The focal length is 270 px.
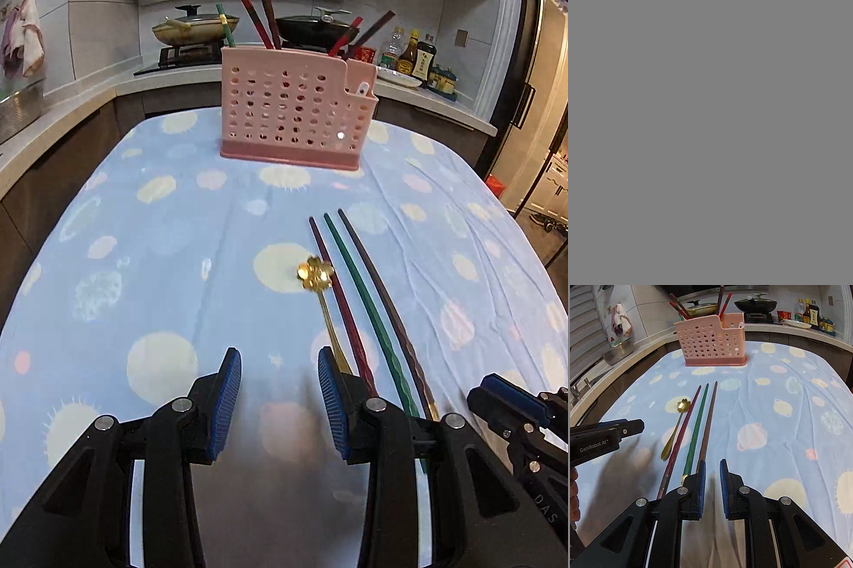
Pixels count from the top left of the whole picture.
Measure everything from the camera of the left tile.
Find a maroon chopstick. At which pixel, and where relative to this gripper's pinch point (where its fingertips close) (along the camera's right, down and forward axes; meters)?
[345, 308], offset (0.048, -0.017, 0.064)

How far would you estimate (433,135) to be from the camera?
728mm

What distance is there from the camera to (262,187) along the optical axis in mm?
274

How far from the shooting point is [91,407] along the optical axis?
0.416 feet

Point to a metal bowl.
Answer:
(8, 119)

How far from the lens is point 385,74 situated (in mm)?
630

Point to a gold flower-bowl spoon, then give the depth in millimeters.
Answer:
[316, 274], 198 millimeters

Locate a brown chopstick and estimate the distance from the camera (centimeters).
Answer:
(387,305), 20.0 centimeters

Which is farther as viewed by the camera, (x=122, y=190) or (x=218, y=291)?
(x=122, y=190)

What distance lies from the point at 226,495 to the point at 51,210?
587mm

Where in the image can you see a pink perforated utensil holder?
(296, 109)

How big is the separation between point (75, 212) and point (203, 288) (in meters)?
0.202

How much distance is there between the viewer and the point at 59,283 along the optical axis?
0.176 metres

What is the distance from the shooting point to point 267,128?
280mm

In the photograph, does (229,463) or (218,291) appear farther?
(218,291)

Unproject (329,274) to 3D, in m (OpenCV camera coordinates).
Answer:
(0.035, -0.007, 0.202)

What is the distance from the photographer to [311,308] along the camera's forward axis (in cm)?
19.2

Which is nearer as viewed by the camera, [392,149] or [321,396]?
[321,396]

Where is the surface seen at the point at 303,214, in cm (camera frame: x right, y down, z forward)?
(1.9, -6.8, 25.4)

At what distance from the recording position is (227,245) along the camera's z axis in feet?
0.718

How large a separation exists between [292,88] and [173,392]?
0.994 ft

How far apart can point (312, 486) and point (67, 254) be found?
0.909ft
